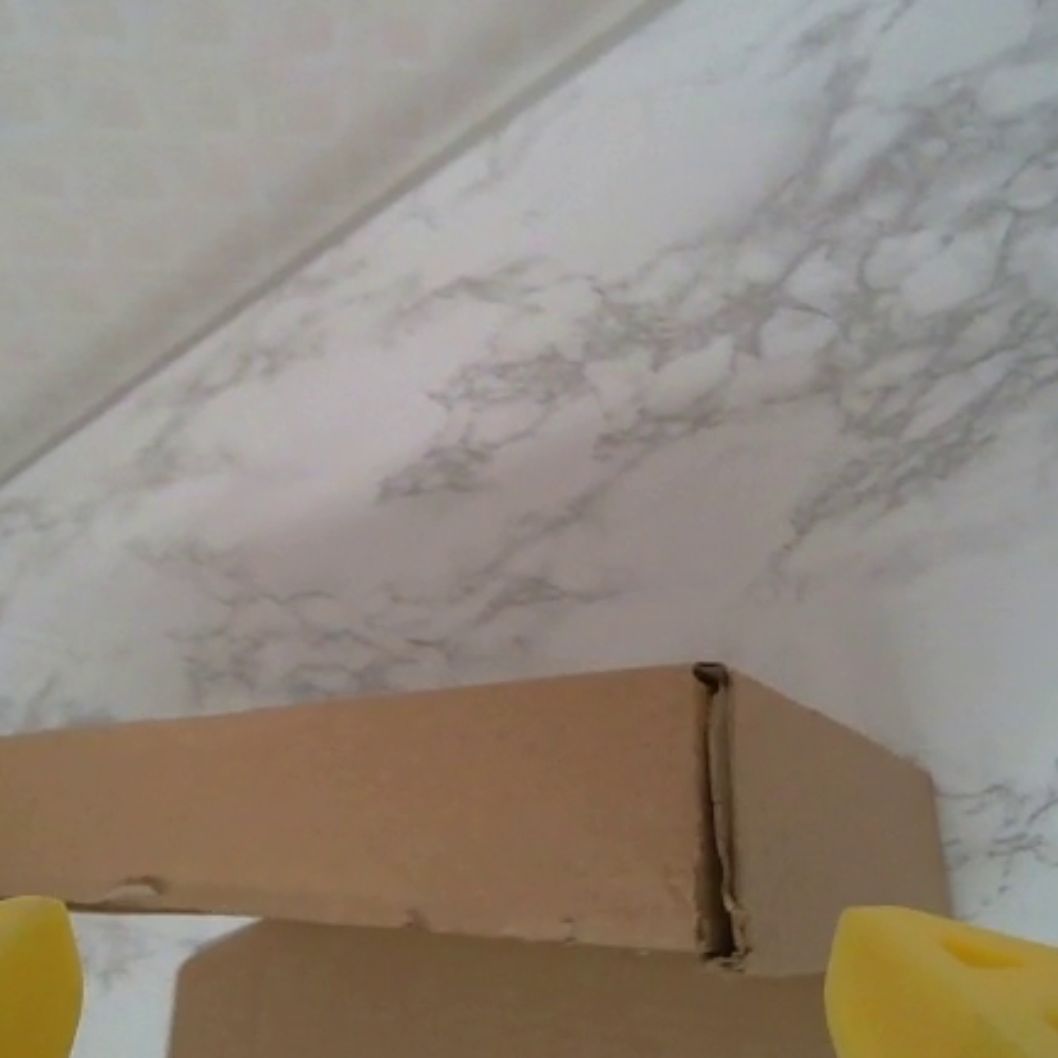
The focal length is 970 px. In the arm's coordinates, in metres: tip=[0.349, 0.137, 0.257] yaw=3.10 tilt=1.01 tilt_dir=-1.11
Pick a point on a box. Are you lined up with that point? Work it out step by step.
Box: at (631, 852)
Spot straight below the gripper: (973, 980)
Offset right in the image ≈ -0.021 m
Offset up in the image ≈ 0.019 m
Image right, in the arm's axes = (cos(yaw), sin(yaw)) = (cos(3.10), sin(3.10)) = (-0.999, 0.042)
Image up, in the arm's axes = (-sin(yaw), cos(yaw)) = (-0.042, -0.999)
Move = offset right * image right + offset up * image up = -0.021 * (-0.999, 0.042) + 0.019 * (-0.042, -0.999) = (0.020, -0.020) m
Goal = tip + move = (0.349, 0.137) + (0.020, -0.020) = (0.369, 0.117) m
Distance to move = sqrt(0.020^2 + (-0.020)^2) = 0.028 m
Lined up (within 0.02 m)? 0.028 >= 0.02, so no
